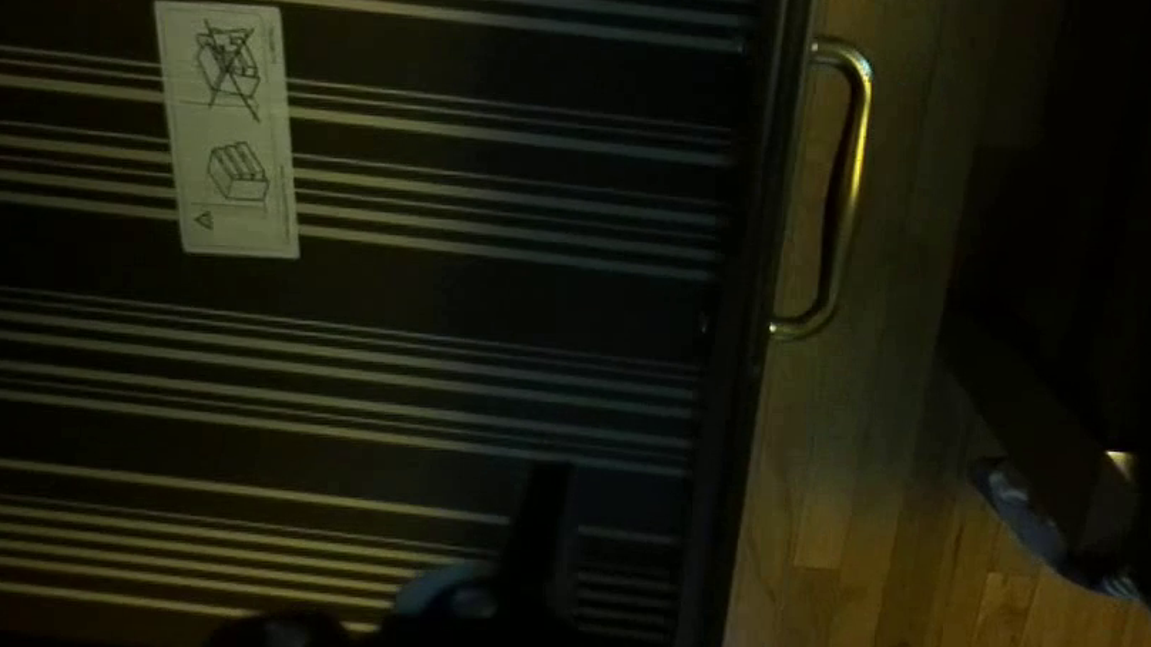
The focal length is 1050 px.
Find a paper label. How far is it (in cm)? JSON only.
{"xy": [225, 133], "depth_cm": 41.2}
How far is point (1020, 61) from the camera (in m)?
1.16
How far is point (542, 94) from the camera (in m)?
0.40
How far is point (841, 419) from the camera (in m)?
1.30
